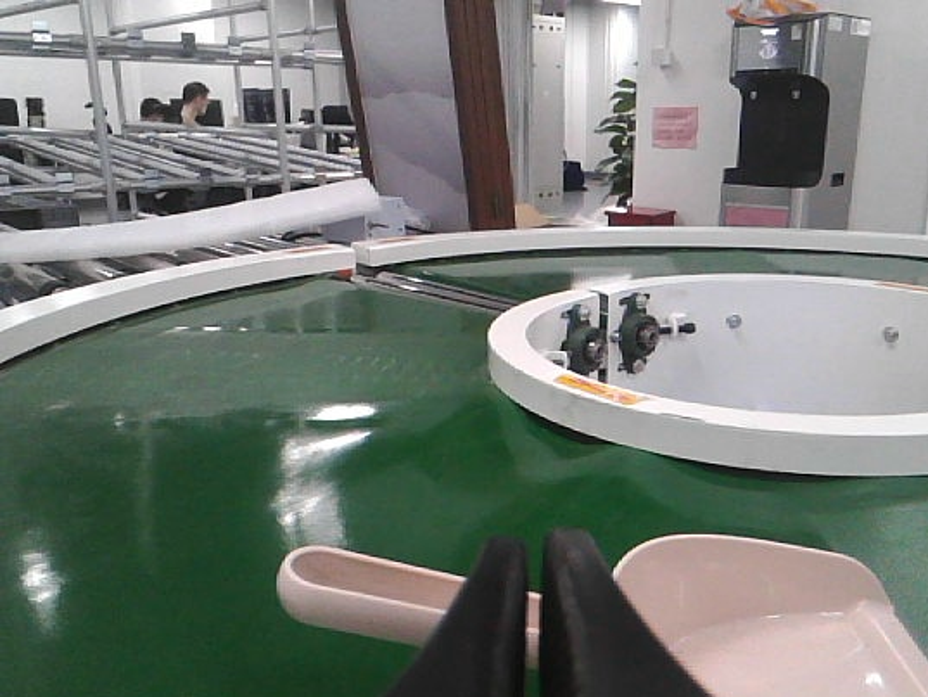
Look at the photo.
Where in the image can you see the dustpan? (778, 640)
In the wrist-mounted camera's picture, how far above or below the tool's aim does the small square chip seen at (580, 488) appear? not in the image
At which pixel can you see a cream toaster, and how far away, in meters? can't see any cream toaster
